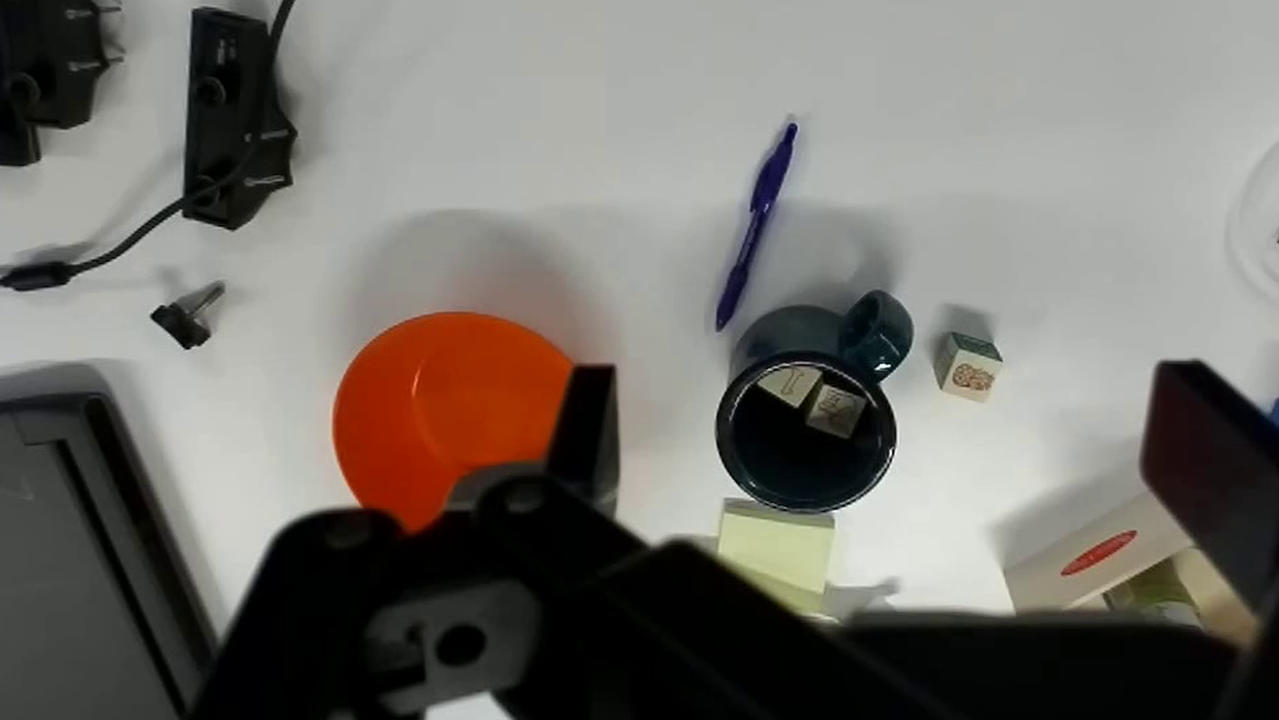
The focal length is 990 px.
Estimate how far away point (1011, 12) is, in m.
0.568
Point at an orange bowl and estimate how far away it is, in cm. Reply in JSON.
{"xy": [456, 383], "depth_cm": 67.2}
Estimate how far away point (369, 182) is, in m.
0.637
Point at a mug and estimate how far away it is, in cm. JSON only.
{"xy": [803, 410], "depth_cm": 63.4}
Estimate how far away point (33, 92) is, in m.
0.591
